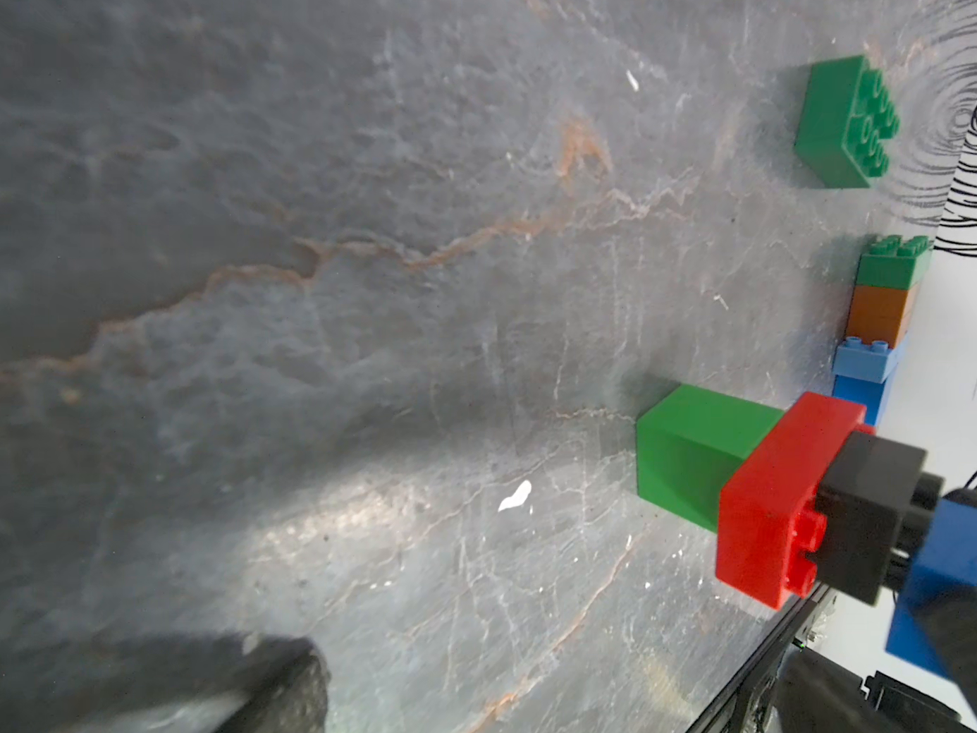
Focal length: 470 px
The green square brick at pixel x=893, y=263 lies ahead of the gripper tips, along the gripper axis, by 259 mm.
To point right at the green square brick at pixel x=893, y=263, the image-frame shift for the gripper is up.
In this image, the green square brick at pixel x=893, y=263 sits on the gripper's right.
